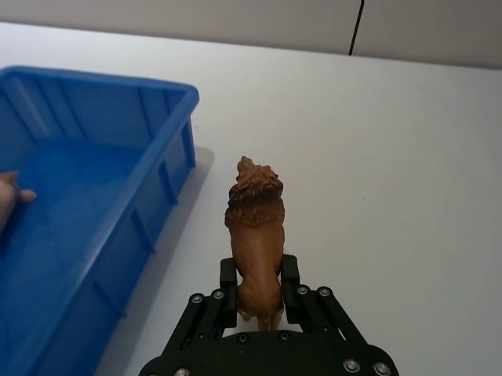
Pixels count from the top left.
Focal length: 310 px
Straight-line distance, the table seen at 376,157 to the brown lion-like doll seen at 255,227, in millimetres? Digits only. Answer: 196
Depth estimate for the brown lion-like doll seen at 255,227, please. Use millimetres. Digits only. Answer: 159
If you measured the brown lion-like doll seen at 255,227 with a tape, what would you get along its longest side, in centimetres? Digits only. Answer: 7.8
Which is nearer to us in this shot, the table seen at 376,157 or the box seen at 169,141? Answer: box
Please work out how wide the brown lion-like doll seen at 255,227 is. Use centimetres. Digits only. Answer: 2.8
